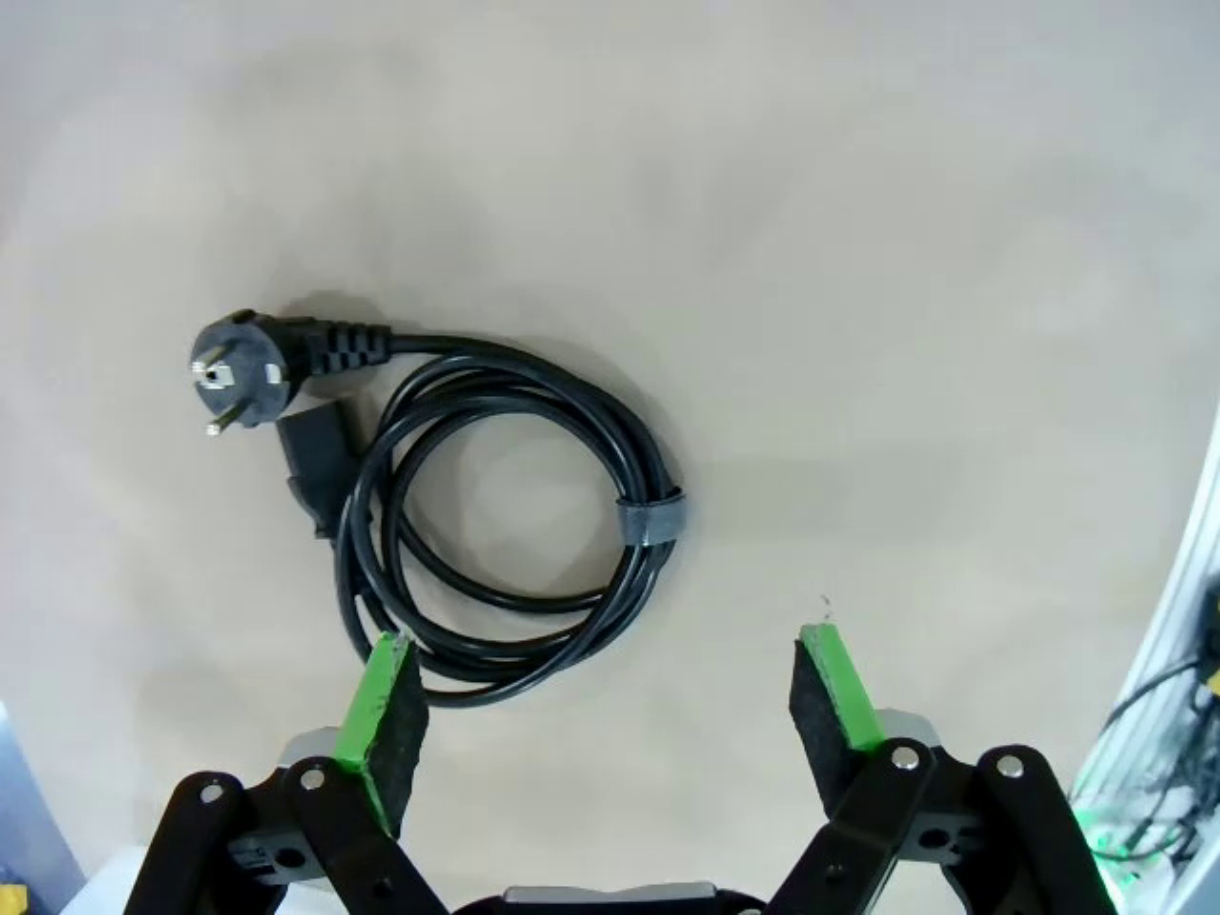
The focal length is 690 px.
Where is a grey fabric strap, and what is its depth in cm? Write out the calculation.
Position in the image: (650, 523)
Endpoints: (620, 525), (686, 514)
Apparent span = √((686 − 620)² + (525 − 514)²) = 67 px
Physical span ≈ 2.1 cm
Depth = focal length × physical span / apparent span = 690 × 2.1 / 67 = 21.6 cm
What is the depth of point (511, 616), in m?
0.242
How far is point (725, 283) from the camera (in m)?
0.205
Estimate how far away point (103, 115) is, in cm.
18.4
